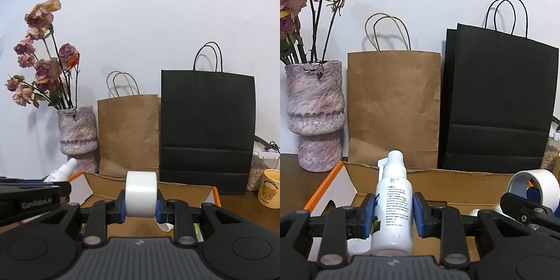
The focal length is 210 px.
In the real scene, the black paper bag at 499,98 and the open cardboard box at 452,183 are separated by 19.7cm, point to point.
The z-distance from the camera to the black paper bag at 499,98 is 40.7cm.
From the viewpoint, the spot at pixel 524,140 is farther than the open cardboard box at 452,183 by approximately 7.9cm.
Looking through the camera, the brown paper bag at 394,106 is about 44.2cm away.
Subtracting the depth of the white spray bottle at 394,205 from that of the spot at pixel 526,94 gives 27.5cm.
The camera is separated from the spot at pixel 420,46 by 46.2cm.
The distance of the spot at pixel 524,140 from the white spray bottle at 394,205 is about 40.0cm.
